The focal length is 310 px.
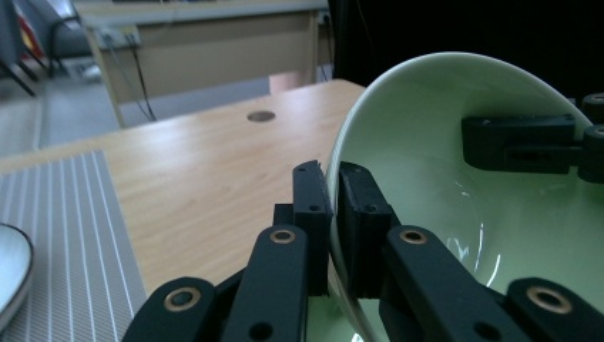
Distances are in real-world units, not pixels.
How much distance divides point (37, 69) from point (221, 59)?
9.400 feet

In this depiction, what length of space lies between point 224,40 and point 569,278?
5.676ft

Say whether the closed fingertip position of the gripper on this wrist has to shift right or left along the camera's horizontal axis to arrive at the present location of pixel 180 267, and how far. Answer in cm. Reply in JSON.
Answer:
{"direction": "left", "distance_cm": 11.5}

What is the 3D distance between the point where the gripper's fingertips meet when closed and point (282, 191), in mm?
245

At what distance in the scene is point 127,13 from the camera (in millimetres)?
1330

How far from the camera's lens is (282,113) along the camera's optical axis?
1.799ft

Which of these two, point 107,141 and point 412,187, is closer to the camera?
point 412,187

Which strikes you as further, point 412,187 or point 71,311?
point 71,311

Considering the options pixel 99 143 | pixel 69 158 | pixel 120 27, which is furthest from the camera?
pixel 120 27

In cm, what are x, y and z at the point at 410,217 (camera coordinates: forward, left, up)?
(16.1, -5.7, -2.4)

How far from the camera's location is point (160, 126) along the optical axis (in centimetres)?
50.8

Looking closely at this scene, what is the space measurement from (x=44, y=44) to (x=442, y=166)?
4.066 metres

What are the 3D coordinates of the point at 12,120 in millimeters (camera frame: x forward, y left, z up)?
(2173, 2052, 360)

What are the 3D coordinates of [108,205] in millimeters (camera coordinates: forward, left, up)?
(335, 210, -38)

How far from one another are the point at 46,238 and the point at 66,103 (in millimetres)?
2784

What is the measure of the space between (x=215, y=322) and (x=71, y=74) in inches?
156.23

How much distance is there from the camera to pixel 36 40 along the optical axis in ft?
10.120

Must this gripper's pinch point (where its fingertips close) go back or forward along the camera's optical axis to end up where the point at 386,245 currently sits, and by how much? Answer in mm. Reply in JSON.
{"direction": "back", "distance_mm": 44}

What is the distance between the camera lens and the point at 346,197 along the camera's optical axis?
82 mm

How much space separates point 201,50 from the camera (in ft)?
5.131

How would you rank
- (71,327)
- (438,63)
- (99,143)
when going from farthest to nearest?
1. (99,143)
2. (71,327)
3. (438,63)

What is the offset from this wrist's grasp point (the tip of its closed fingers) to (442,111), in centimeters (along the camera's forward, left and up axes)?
(2.9, -5.6, 3.5)

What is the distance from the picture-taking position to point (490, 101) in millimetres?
133

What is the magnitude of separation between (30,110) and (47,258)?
280.2cm

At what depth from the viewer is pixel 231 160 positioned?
0.416 metres

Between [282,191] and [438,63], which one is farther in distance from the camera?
[282,191]

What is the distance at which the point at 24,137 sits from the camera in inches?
76.50
